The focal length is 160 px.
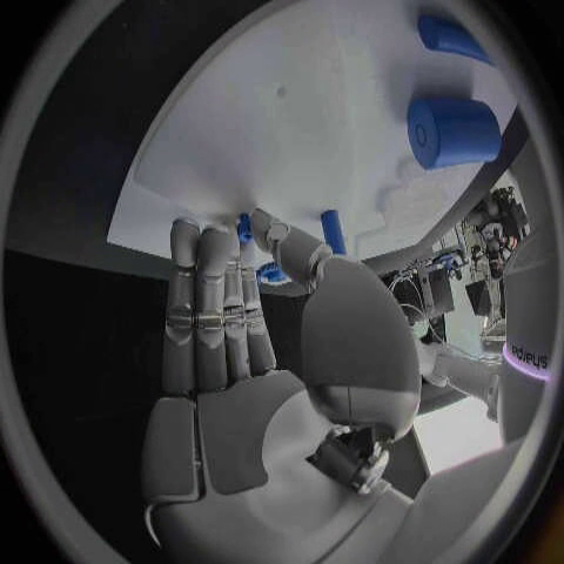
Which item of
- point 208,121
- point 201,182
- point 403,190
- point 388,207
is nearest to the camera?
point 208,121

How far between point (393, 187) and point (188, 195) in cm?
16.8

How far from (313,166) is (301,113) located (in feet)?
0.109

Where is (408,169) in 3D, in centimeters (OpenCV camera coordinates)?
(10.8, -7.4, 9.2)

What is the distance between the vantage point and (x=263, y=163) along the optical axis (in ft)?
0.272

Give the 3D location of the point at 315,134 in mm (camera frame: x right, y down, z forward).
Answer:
(20, -64, 70)

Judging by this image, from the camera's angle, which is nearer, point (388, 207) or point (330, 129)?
point (330, 129)

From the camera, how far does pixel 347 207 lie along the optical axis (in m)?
0.139

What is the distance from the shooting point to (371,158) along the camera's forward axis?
3.38 inches

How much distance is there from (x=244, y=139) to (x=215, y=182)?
31 mm

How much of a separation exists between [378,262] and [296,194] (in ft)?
1.298

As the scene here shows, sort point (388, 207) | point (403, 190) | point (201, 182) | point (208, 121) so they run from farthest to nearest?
1. point (388, 207)
2. point (403, 190)
3. point (201, 182)
4. point (208, 121)

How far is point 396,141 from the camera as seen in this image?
0.237 feet

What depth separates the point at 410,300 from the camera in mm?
1015

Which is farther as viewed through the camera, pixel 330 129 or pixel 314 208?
pixel 314 208

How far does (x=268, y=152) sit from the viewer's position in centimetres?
7.7

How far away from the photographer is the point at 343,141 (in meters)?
0.075

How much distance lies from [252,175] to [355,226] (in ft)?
0.469

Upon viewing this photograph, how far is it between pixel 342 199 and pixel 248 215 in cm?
8.3

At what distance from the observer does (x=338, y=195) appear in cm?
12.1

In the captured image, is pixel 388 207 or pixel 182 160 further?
pixel 388 207

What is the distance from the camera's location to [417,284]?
1012 millimetres

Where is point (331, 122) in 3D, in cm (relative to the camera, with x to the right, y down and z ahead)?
(2.8, -6.6, 6.4)
